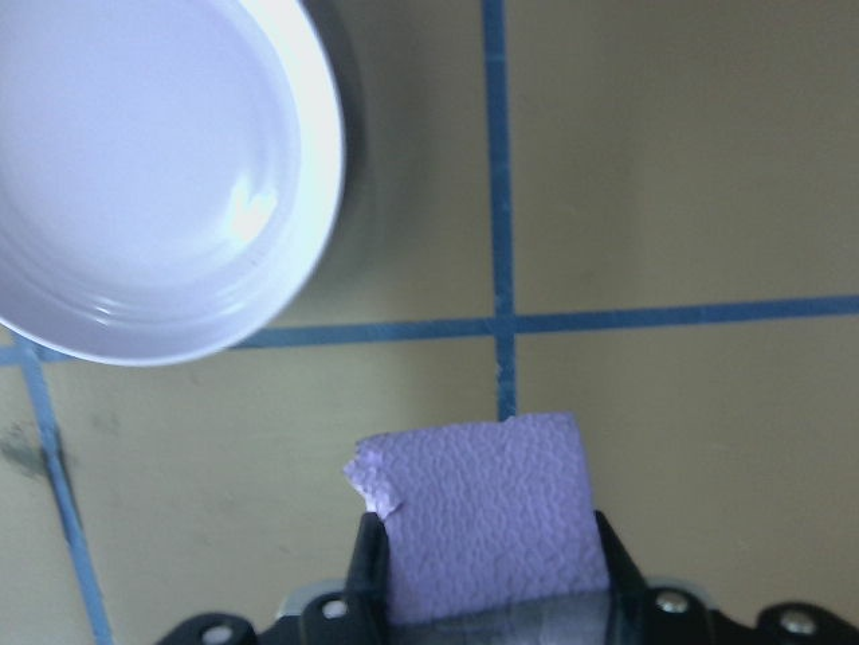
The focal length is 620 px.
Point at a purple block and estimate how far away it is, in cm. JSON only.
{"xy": [485, 504], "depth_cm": 13.9}
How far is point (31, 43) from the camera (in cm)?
26.5
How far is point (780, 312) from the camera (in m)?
0.307
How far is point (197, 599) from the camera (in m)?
0.355
